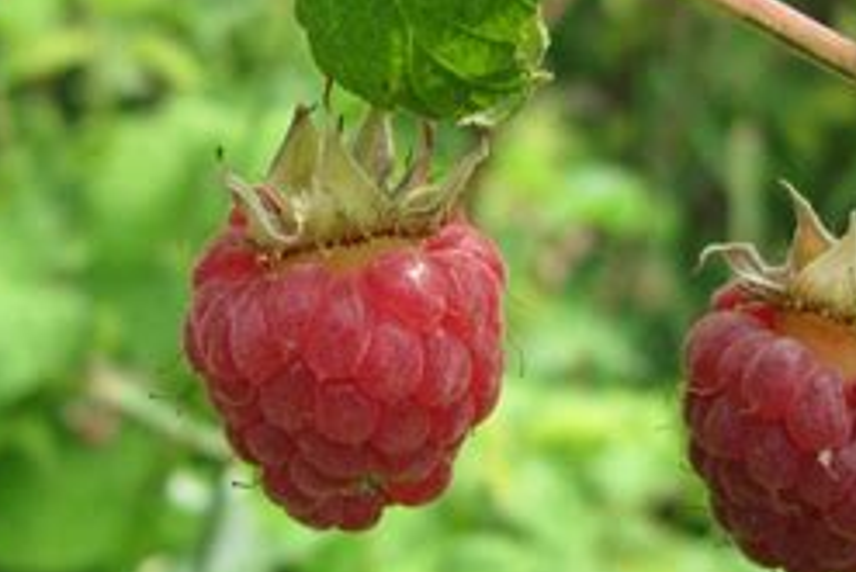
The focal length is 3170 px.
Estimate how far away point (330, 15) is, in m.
0.179
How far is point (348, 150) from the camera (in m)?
0.198
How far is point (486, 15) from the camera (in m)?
0.177
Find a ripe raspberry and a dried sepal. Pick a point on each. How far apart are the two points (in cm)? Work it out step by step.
Ripe raspberry: pixel (348, 331), depth: about 19.2 cm
Dried sepal: pixel (843, 272), depth: about 19.6 cm
Difference in the image plane: about 3.1 cm
Depth difference = 19.6 - 19.2 = 0.4 cm
Straight-line distance = sqrt(difference in the image plane^2 + depth difference^2) = sqrt(3.1^2 + 0.4^2) = 3.1 cm
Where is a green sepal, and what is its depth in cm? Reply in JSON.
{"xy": [348, 188], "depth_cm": 19.7}
